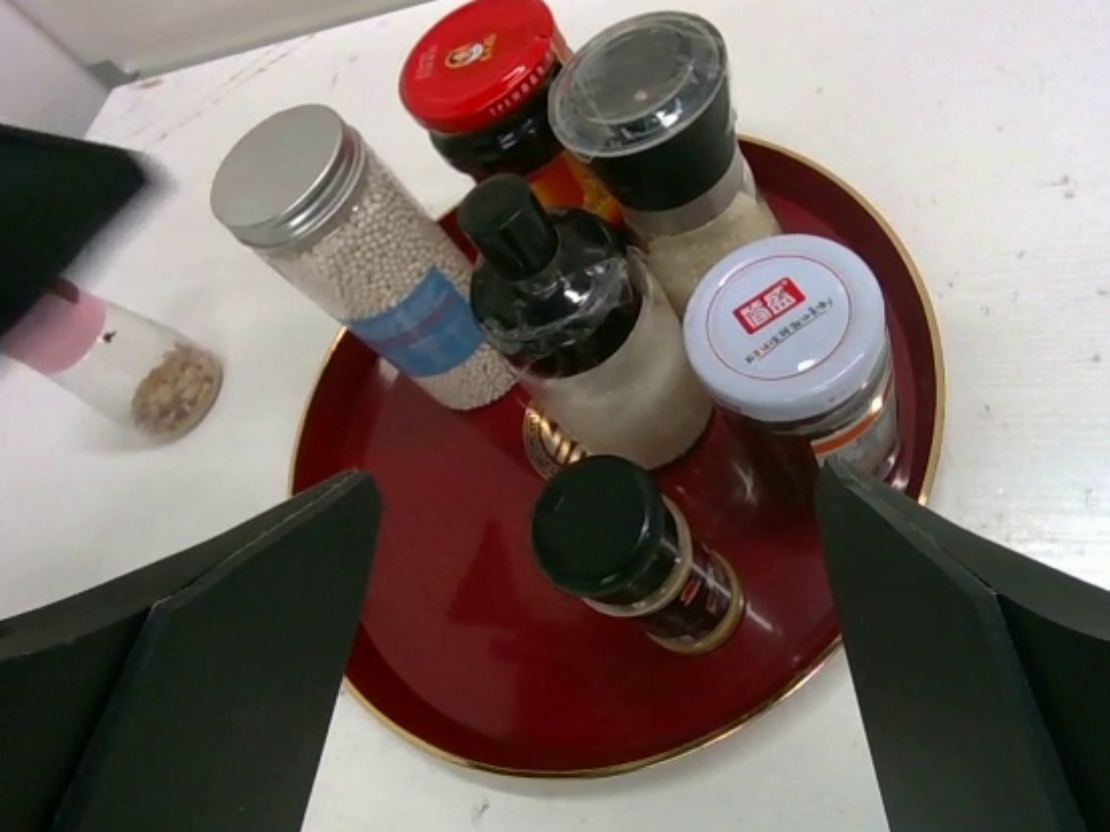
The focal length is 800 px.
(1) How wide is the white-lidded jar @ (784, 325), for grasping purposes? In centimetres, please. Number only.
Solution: 5.6
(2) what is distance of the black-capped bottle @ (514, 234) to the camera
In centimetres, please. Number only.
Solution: 23.7
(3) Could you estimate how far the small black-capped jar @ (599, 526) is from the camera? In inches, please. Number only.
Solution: 8.6
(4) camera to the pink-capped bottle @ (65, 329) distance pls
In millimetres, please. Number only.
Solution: 399
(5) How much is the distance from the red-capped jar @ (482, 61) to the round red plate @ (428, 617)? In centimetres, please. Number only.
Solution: 23.1
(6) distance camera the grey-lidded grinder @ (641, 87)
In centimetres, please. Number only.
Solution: 25.4
